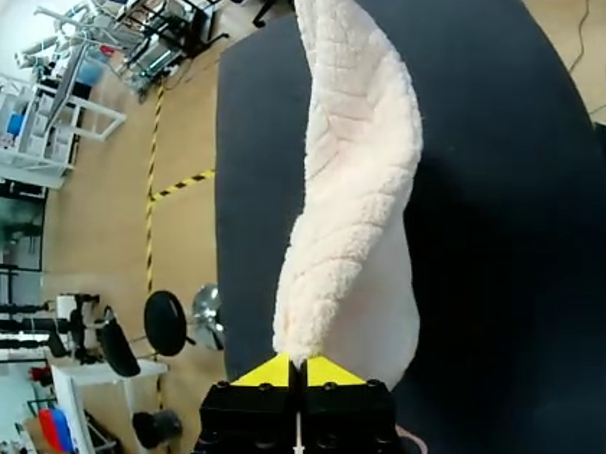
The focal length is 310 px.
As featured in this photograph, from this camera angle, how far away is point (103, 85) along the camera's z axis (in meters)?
2.925

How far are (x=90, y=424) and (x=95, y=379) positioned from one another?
1.800 metres

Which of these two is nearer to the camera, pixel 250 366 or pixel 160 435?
pixel 250 366

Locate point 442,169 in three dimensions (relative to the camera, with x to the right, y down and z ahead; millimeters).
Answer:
(191, -80, 385)

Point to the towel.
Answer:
[345,167]

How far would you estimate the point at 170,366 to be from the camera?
161.5 centimetres

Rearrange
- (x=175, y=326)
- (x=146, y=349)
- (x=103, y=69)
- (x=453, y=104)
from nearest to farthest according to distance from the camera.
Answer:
(x=453, y=104) < (x=175, y=326) < (x=146, y=349) < (x=103, y=69)

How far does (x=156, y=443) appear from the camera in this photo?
4.441ft

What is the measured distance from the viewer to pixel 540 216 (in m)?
0.311

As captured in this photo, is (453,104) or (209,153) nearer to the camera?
(453,104)

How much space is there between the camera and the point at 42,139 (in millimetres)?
2558

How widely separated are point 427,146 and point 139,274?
80.36 inches

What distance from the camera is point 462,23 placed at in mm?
383

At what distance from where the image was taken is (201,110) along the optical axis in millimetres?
1801

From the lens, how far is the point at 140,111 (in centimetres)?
221.9

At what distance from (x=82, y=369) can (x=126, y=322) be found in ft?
2.255

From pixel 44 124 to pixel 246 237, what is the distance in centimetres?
385.4

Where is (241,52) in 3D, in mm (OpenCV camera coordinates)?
(-139, -408, 619)
